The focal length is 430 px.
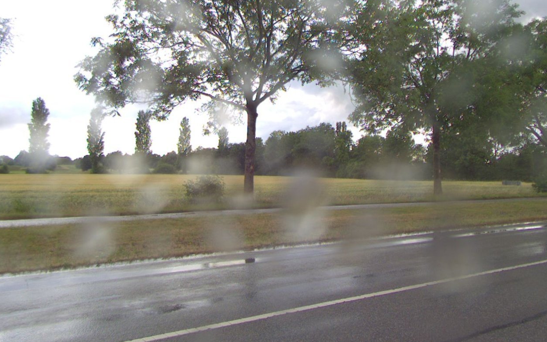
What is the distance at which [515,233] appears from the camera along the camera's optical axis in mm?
10066

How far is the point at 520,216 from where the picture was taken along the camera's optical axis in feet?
46.7

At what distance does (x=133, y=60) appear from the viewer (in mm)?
13412

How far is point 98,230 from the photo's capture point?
10.2 m

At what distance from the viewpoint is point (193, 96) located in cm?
1552

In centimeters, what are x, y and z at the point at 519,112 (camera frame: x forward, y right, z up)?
(2557, 1385, 319)

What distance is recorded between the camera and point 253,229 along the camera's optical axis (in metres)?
11.2

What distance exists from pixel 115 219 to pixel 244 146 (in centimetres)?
901

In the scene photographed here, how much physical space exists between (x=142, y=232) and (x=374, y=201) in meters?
13.1

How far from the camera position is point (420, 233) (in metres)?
10.4

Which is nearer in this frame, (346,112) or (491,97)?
(491,97)

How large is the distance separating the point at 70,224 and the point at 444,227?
974 cm

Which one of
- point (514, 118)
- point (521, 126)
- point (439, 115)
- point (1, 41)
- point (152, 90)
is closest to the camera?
point (1, 41)

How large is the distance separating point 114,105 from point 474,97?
1696 centimetres

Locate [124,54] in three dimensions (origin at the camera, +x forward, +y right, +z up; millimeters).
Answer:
(14389, -5125, 3853)

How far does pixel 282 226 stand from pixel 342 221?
2.17 meters

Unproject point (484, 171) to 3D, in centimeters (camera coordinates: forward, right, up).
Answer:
(8262, 3851, -3)

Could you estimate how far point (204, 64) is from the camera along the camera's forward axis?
1693cm

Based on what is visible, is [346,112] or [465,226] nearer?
[465,226]

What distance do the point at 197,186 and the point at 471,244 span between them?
1251cm

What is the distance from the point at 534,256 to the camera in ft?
24.7

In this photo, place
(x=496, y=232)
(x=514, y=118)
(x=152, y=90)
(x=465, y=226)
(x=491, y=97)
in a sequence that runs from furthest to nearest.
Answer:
(x=514, y=118) → (x=491, y=97) → (x=152, y=90) → (x=465, y=226) → (x=496, y=232)

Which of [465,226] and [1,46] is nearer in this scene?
[465,226]
